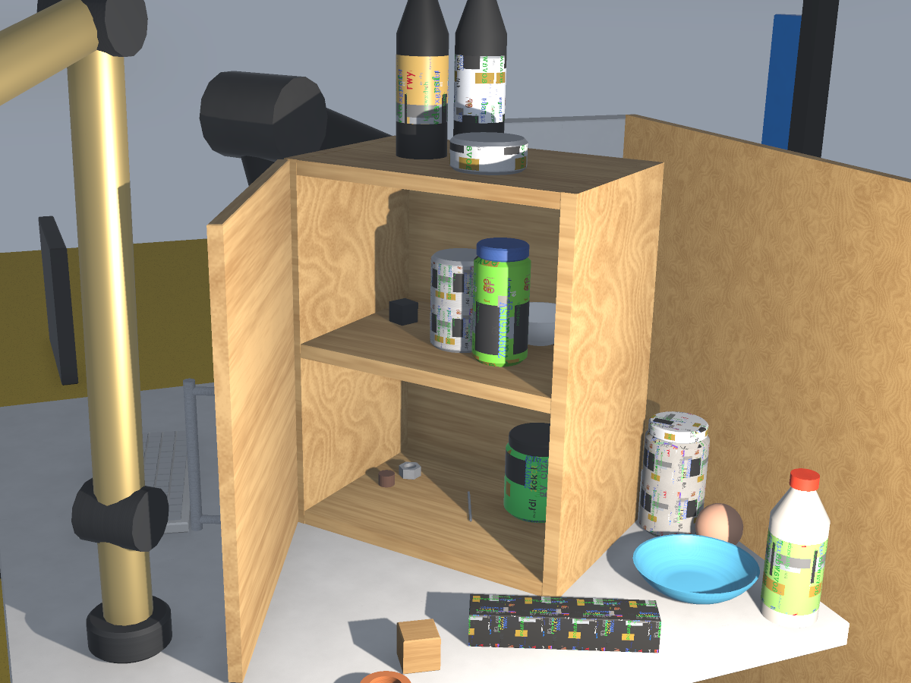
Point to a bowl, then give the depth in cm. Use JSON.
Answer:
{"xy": [695, 568], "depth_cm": 136.1}

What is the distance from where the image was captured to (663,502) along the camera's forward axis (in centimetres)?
142.0

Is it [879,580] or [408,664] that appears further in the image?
[879,580]

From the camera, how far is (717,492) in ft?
6.41

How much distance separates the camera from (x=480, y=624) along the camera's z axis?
3.923 feet

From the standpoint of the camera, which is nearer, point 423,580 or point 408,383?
point 423,580

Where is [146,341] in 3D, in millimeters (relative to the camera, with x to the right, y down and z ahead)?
(-1085, 1, 4109)

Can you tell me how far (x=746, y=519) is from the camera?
1.89m

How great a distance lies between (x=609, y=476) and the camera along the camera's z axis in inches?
54.09

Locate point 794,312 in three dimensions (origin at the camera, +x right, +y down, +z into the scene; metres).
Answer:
(0.499, -0.043, 1.721)

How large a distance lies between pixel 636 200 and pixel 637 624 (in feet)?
1.50

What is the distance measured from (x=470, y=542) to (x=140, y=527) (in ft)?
1.36

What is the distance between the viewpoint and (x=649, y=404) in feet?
6.98

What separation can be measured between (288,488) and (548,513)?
31.6 centimetres

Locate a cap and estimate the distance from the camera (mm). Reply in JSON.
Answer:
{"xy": [386, 478], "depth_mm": 1521}

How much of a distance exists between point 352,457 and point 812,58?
8.641ft

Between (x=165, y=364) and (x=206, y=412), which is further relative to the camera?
(x=165, y=364)

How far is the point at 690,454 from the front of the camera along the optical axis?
1.40 meters

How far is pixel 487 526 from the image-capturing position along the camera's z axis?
142.5 centimetres
